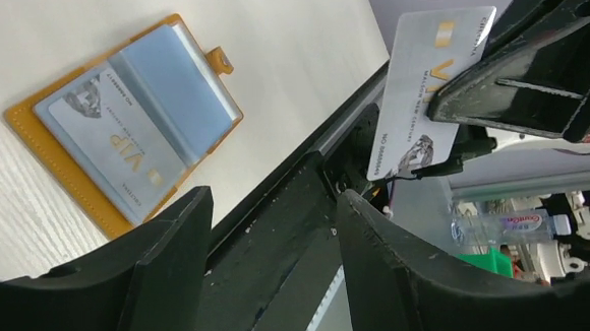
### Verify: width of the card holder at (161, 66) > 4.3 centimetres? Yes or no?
yes

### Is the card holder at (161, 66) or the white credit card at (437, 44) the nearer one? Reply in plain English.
Looks like the white credit card.

